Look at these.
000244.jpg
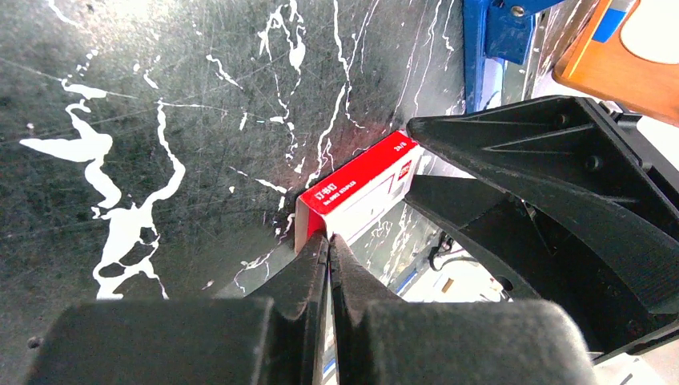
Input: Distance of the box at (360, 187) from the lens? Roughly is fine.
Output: Around 6 inches.
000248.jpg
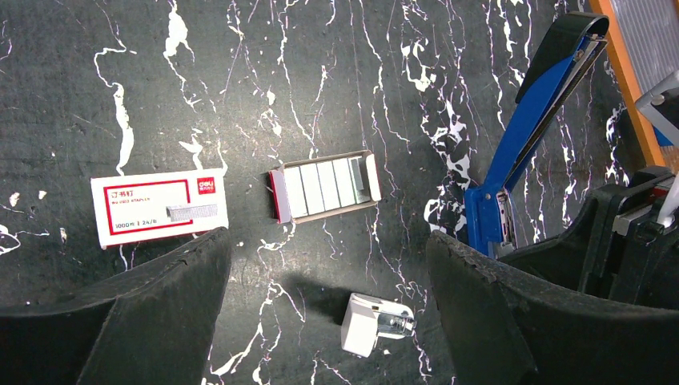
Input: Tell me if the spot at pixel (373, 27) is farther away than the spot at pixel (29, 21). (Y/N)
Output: Y.
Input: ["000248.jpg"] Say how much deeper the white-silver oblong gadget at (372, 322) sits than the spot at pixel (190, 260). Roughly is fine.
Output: Close to 4 inches.
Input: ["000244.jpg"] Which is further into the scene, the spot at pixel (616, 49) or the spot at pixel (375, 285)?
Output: The spot at pixel (616, 49), it's more distant.
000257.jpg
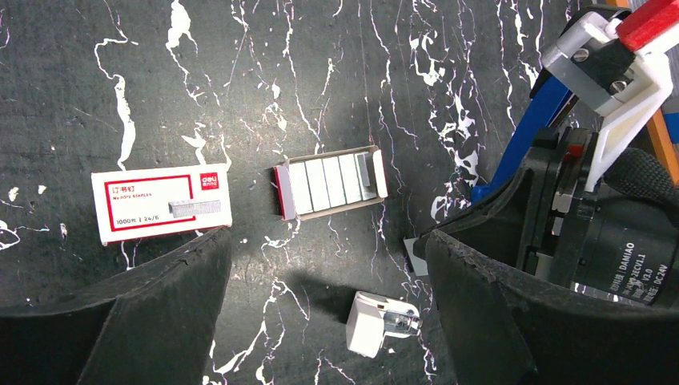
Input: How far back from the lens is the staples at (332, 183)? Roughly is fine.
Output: The staples at (332, 183) sits about 10 inches away.
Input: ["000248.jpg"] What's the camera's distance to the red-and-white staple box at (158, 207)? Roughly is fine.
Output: Approximately 8 inches.
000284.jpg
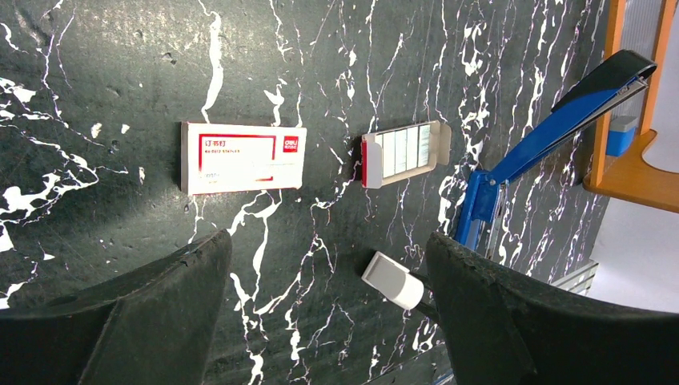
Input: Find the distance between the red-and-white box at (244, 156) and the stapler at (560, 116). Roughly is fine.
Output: Approximately 10 inches.
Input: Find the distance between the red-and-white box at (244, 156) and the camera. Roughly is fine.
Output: The camera is 7 inches from the red-and-white box at (244, 156).
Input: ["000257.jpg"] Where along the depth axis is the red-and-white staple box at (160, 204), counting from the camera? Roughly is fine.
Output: The red-and-white staple box at (160, 204) sits about 8 inches away.
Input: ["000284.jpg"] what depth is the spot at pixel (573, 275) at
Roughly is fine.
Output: Maybe 26 inches.
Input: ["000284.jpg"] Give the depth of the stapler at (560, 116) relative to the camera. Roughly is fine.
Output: It's roughly 11 inches from the lens.
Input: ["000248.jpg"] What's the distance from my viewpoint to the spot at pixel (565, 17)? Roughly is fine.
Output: Depth: 9 inches.
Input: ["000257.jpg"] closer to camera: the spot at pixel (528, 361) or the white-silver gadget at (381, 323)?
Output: That would be the spot at pixel (528, 361).
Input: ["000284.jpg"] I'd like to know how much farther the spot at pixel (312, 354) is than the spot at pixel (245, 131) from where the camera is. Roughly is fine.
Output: 4 inches farther.
